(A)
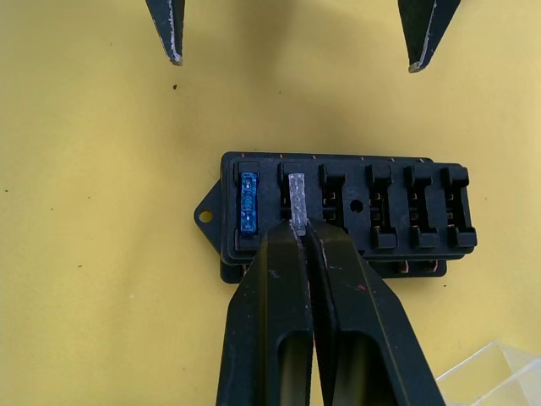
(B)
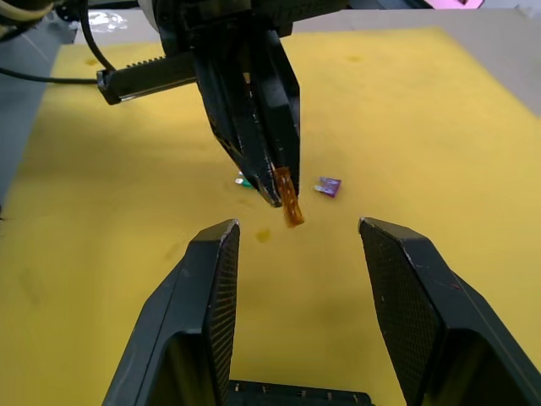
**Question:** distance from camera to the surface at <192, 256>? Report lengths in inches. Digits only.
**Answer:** 3

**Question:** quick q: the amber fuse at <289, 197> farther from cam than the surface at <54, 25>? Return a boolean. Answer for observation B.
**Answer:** false

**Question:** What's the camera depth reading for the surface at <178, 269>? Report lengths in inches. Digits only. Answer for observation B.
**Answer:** 3

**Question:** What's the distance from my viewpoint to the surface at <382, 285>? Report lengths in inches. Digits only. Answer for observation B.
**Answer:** 3

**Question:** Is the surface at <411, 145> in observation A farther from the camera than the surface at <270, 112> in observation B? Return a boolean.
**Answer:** true

